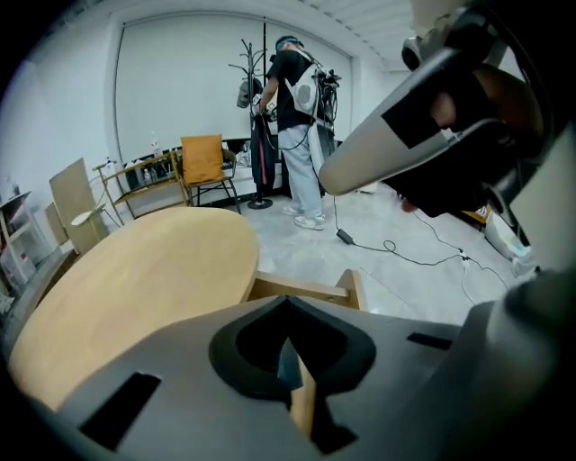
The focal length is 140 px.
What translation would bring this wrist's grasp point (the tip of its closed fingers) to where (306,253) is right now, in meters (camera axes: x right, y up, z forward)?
(0.111, -0.100, 0.754)

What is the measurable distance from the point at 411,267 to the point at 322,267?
0.641m

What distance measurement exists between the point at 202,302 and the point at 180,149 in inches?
68.48

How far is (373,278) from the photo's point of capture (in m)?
0.676

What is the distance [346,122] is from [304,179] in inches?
73.57

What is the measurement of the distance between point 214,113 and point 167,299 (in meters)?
1.803

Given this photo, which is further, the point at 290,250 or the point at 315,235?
the point at 315,235

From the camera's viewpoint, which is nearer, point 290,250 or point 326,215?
point 290,250

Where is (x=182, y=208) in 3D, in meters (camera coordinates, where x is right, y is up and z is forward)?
(-0.318, 0.064, 0.348)

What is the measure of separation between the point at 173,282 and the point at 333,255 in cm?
84.0

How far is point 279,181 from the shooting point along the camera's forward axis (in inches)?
69.95

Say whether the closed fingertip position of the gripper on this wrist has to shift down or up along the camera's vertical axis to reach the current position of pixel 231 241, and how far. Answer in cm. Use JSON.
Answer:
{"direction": "up", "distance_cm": 3.3}

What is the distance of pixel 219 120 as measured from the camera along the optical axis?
1.176m

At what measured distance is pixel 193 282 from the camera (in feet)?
0.490

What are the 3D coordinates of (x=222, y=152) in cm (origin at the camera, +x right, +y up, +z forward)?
(-64.8, 76.7, 117.2)

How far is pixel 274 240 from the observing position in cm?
97.2

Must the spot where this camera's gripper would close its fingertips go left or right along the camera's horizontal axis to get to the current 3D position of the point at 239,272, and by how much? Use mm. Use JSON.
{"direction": "left", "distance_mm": 72}

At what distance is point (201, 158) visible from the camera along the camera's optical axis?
1020mm

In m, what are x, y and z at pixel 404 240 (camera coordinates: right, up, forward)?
(1.009, -0.097, 0.968)

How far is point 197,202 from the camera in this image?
4.236ft

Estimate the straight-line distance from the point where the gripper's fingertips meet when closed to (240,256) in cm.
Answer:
11.7

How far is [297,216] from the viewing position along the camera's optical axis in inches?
46.73

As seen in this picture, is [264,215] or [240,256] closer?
[240,256]

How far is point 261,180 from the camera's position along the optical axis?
4.289ft

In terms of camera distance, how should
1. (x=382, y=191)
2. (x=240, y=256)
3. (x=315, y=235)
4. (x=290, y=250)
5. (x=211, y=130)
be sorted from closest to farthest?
(x=240, y=256), (x=290, y=250), (x=315, y=235), (x=211, y=130), (x=382, y=191)

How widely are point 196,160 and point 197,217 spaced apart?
42.80 inches

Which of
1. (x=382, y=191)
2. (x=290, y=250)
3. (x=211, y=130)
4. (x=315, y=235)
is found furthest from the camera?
(x=382, y=191)
